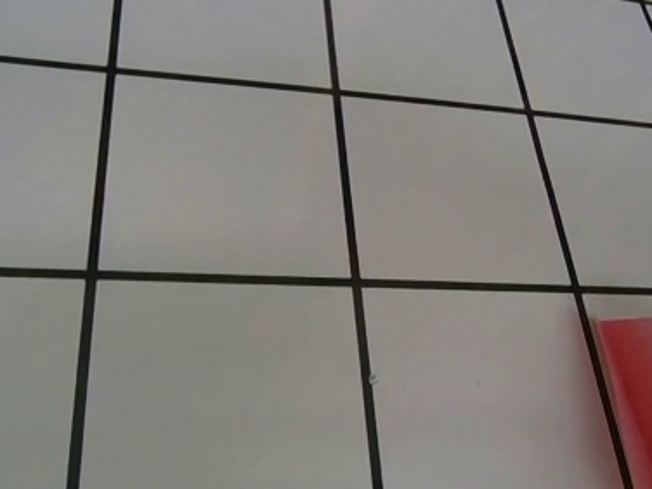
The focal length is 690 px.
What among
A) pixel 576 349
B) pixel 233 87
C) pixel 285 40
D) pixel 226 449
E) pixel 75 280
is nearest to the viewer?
pixel 226 449

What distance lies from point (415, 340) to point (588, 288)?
0.088 metres

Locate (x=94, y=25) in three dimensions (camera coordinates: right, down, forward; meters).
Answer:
(-0.103, -0.097, 0.315)

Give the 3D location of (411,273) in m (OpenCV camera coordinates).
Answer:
(0.036, 0.012, 0.282)

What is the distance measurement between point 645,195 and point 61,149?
26.9 cm

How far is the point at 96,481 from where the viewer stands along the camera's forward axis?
0.217m

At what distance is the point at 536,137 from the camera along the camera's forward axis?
338 millimetres

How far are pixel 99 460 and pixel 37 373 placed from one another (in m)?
0.037

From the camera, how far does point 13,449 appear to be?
21.7 cm

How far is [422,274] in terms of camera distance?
0.926 ft

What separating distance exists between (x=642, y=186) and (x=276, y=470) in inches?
9.06

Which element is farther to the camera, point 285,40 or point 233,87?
point 285,40

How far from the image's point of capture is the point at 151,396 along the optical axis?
234 mm

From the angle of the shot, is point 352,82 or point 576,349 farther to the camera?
point 352,82

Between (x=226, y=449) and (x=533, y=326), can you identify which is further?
(x=533, y=326)

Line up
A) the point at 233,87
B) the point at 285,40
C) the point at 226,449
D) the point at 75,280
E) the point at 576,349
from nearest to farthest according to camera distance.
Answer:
the point at 226,449, the point at 75,280, the point at 576,349, the point at 233,87, the point at 285,40

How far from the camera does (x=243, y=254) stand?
270 mm

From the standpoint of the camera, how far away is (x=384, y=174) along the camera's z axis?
0.306 meters

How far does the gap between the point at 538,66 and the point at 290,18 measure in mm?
133

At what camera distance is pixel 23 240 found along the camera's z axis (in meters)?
0.255

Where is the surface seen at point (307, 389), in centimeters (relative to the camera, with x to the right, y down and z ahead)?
(-0.6, 5.2, 24.7)

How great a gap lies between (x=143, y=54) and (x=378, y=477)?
0.681ft

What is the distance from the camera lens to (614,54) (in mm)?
385
